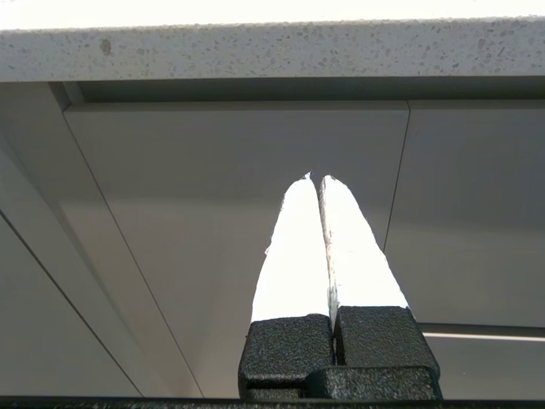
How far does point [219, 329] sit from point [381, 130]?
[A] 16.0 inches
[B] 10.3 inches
[A] 16.0 inches
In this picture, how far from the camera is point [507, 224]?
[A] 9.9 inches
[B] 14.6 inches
[B] 14.6 inches
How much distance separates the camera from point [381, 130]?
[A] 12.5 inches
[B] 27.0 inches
[A] 12.5 inches
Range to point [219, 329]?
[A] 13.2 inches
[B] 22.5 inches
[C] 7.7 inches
[B] 22.5 inches
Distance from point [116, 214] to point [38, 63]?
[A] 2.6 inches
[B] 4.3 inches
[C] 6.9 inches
[C] 6.9 inches
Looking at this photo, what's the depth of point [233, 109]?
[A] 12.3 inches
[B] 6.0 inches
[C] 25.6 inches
[A] 12.3 inches
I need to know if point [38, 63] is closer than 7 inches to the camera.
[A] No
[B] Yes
[A] No
